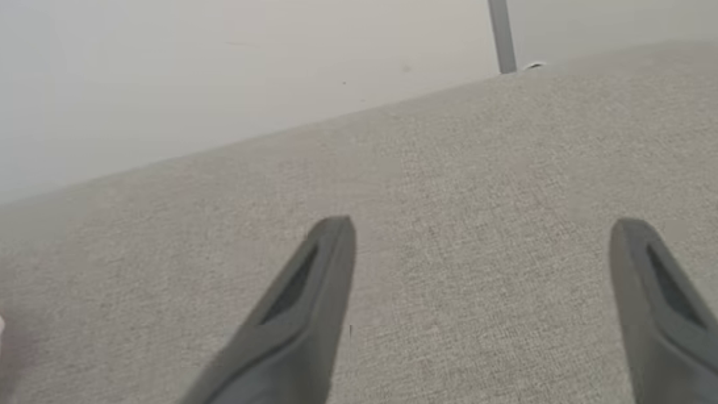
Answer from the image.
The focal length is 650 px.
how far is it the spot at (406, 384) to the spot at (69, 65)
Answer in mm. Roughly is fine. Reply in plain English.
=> Around 508 millimeters.
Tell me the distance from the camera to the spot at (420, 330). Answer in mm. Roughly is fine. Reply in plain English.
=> Roughly 267 millimeters.
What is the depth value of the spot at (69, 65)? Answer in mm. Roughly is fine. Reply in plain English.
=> I'd say 629 millimeters.
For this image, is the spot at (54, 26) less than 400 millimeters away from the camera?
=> No.
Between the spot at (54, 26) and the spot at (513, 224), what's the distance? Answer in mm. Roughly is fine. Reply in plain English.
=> They're about 484 millimeters apart.
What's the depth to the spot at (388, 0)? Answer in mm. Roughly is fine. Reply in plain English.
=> I'd estimate 619 millimeters.
